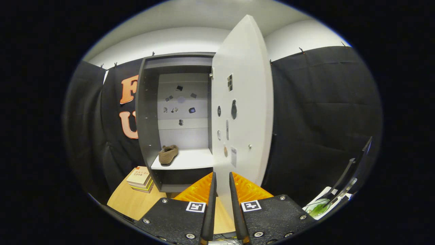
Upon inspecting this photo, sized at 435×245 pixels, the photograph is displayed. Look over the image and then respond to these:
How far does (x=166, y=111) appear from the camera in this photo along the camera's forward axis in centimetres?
66.9

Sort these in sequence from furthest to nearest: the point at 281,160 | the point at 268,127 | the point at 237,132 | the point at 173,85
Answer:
the point at 281,160
the point at 173,85
the point at 237,132
the point at 268,127

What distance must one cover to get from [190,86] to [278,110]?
802mm

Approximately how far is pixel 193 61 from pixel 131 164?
1.125m

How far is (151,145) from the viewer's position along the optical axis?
513mm

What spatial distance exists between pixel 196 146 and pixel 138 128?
17.78 inches

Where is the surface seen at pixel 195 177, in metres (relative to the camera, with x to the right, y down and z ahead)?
(-0.159, 0.368, 0.636)

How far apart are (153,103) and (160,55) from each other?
33.0 centimetres

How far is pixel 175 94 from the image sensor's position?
2.186ft

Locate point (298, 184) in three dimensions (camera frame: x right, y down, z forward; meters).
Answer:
(0.665, 0.571, 0.646)

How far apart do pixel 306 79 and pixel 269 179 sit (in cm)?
118.7

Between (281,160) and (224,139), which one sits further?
(281,160)

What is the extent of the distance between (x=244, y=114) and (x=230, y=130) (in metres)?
0.080

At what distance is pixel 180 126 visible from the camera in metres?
0.708

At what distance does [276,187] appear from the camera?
2.964 ft

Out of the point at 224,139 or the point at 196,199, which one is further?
the point at 224,139

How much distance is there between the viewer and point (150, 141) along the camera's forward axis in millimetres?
497

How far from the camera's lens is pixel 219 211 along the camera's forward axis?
436 mm

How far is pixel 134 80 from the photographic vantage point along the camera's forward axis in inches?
26.31

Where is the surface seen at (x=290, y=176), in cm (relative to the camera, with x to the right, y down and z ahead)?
(62.4, 50.4, 76.2)

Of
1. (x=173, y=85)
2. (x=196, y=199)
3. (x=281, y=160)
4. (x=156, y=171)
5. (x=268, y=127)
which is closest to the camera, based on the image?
(x=196, y=199)

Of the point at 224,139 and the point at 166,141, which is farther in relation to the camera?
the point at 166,141

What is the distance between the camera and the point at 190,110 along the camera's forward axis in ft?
2.354
